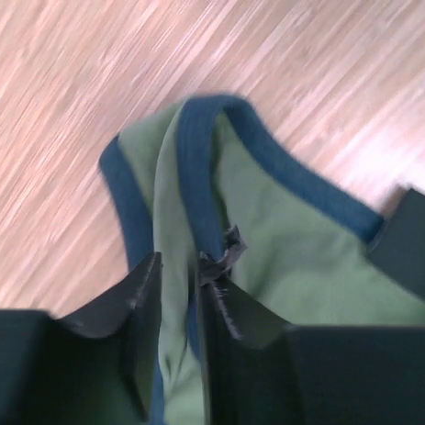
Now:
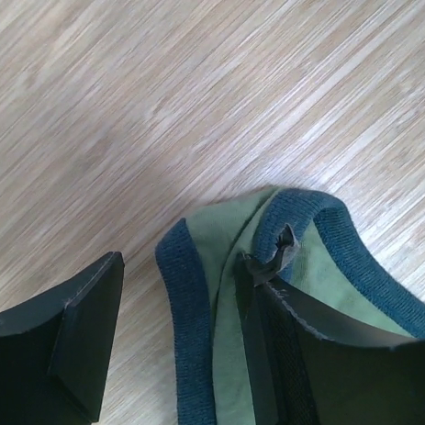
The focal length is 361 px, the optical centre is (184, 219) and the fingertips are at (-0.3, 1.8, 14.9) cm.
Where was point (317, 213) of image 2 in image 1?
[221, 113]
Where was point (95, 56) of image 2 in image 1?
[62, 26]
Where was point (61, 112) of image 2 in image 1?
[45, 72]
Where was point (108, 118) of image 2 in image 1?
[74, 70]
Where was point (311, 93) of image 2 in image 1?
[216, 16]
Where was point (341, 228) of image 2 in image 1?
[250, 123]
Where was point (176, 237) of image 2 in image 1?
[112, 155]
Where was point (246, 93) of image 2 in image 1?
[165, 28]
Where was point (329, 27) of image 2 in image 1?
out of view
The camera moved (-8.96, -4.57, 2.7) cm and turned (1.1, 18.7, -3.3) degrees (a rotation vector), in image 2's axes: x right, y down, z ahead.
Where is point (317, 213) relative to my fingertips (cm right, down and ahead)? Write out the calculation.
Same point in image 1: (221, 113)
Lens distortion: small
With the camera's turn undone = (221, 113) rotated by (-1.1, -18.7, 3.3) degrees = (108, 118)
Parallax in x = 108 − 317 = -209 px
Pixels from centre = 108 − 184 = -76 px
Depth = (focal length × move right − pixels from centre × move ahead) ÷ parallax = (361 × (-8.96) − (-76) × 2.7) ÷ (-209) = (-3234.56 − (-205.2)) ÷ (-209) = -3029.36 ÷ (-209) = 14.5 cm
Right of the camera = (x − centre x) × depth ÷ focal length = (317 − 184) × 14.5 ÷ 361 = 5.3 cm
Down from the camera = (y − centre y) × depth ÷ focal length = (213 − 219) × 14.5 ÷ 361 = -0.2 cm
From the fingertips = (right, down, depth) − fingertips = (5.3, -0.2, 14.5) − (-0.3, 1.8, 14.9) = (5.6, -2.0, -0.4) cm
Between the fingers? no
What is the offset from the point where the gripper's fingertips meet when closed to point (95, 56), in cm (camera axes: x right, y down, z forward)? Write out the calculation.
Same point in image 1: (62, 26)
Lens distortion: small
With the camera's turn undone = (62, 26) rotated by (-1.1, -18.7, 3.3) degrees = (-75, -11)
Parallax in x = -75 − 95 = -170 px
Pixels from centre = -75 − 184 = -259 px
Depth = (focal length × move right − pixels from centre × move ahead) ÷ parallax = (361 × (-8.96) − (-259) × 2.7) ÷ (-170) = (-3234.56 − (-699.3)) ÷ (-170) = -2535.26 ÷ (-170) = 14.9 cm
Right of the camera = (x − centre x) × depth ÷ focal length = (95 − 184) × 14.9 ÷ 361 = -3.7 cm
Down from the camera = (y − centre y) × depth ÷ focal length = (56 − 219) × 14.9 ÷ 361 = -6.7 cm
From the fingertips = (right, down, depth) − fingertips = (-3.7, -6.7, 14.9) − (-0.3, 1.8, 14.9) = (-3.4, -8.5, 0.0) cm
Between the fingers? no
